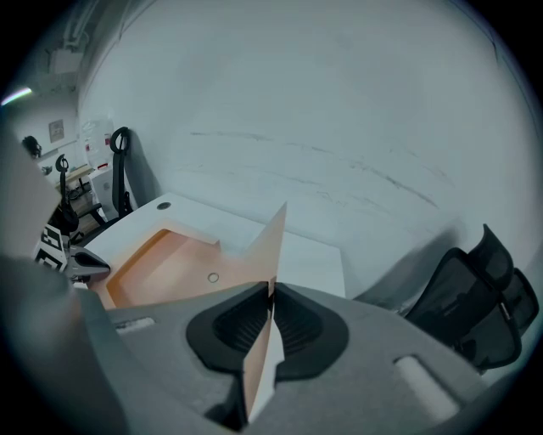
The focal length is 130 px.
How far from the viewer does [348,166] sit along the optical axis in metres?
0.334

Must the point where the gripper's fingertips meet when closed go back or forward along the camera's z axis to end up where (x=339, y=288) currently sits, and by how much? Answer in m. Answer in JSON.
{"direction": "forward", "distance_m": 0.218}

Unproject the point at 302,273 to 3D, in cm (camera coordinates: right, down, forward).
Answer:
(8.8, 16.7, 35.8)

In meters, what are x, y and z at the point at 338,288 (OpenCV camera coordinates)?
(0.191, 0.209, 0.323)

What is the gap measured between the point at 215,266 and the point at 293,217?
30.8cm

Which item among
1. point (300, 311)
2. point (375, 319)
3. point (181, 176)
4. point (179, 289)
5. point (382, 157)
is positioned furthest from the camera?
point (181, 176)

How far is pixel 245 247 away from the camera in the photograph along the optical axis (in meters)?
0.402

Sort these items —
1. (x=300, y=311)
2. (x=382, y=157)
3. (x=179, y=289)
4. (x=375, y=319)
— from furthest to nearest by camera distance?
(x=382, y=157) → (x=179, y=289) → (x=300, y=311) → (x=375, y=319)

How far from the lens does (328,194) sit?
393 mm

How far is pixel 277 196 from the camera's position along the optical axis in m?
0.447

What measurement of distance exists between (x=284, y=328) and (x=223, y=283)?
0.255 meters

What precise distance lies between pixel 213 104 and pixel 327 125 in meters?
0.384

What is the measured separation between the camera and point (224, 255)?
1.172ft

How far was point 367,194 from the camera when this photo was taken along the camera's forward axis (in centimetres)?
35.2

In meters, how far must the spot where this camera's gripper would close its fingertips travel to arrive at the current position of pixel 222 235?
0.359

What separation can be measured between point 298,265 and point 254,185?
30.9cm

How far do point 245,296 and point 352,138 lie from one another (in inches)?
16.76

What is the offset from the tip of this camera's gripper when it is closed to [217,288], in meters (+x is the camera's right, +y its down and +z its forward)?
(-0.128, 0.122, 0.169)

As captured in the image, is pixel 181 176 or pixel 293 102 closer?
pixel 293 102

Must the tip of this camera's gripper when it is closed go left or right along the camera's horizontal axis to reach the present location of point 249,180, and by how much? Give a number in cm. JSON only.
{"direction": "left", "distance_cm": 7.8}

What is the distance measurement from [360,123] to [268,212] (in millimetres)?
417

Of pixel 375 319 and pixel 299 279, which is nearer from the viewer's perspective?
pixel 375 319

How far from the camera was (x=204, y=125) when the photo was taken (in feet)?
1.247

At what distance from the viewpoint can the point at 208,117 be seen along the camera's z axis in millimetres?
363

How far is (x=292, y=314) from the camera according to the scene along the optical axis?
0.251 feet

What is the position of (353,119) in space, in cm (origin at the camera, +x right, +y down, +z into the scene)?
(22.2, -26.8, 26.7)

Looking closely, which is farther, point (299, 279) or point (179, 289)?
point (299, 279)
